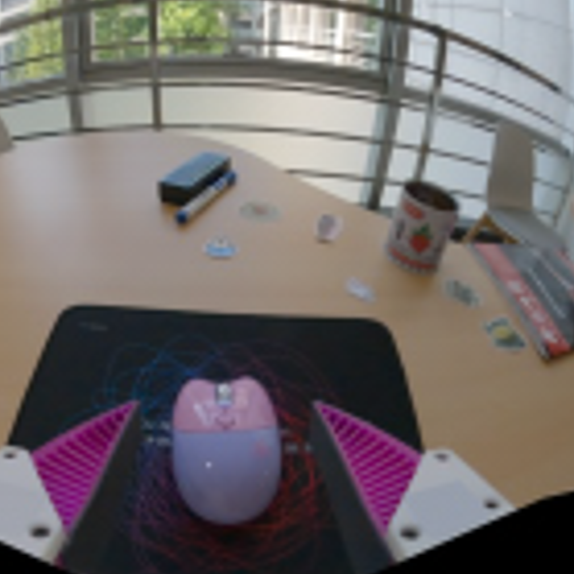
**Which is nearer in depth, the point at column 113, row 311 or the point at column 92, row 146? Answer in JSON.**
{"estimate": "point at column 113, row 311"}

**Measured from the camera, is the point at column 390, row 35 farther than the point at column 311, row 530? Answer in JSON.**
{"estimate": true}

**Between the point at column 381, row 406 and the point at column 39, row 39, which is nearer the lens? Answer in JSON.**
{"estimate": "point at column 381, row 406"}

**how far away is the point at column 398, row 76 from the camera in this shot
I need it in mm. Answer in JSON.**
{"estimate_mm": 1437}

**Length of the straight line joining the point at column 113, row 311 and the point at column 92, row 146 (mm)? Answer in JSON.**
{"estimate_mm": 484}

